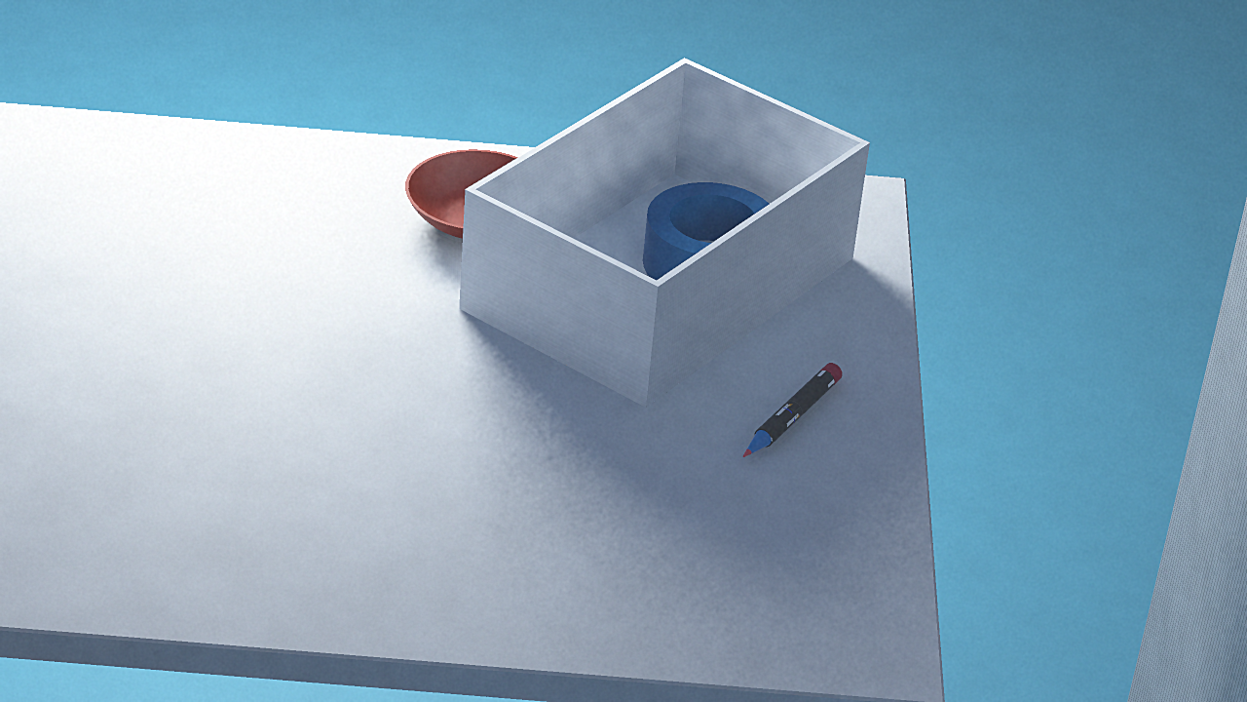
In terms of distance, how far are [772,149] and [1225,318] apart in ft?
1.618

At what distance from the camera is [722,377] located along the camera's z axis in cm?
244.2

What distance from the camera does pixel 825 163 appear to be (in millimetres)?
2564

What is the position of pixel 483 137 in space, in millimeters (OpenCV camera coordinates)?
(-187, -285, 3949)

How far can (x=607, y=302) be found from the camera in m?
2.376

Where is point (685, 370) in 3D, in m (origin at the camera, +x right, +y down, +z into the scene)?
(0.051, 0.016, 2.431)

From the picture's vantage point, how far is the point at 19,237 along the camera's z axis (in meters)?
2.530

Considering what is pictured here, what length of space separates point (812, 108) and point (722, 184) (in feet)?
4.952

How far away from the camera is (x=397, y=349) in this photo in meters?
2.440

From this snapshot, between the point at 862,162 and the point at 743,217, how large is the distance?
0.383ft

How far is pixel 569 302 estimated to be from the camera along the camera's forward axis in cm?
240.4

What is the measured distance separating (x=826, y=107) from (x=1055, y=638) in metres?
1.101

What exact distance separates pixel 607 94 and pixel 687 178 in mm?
1404

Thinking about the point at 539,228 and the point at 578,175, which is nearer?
the point at 539,228

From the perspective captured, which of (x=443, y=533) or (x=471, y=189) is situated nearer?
(x=443, y=533)

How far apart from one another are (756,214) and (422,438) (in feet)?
1.096

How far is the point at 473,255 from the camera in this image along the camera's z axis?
2.453m

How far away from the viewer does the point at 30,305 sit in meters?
2.451

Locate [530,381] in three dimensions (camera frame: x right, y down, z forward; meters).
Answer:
(-0.076, 0.025, 2.418)

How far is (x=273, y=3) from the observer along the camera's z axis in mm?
4198

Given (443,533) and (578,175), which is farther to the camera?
(578,175)
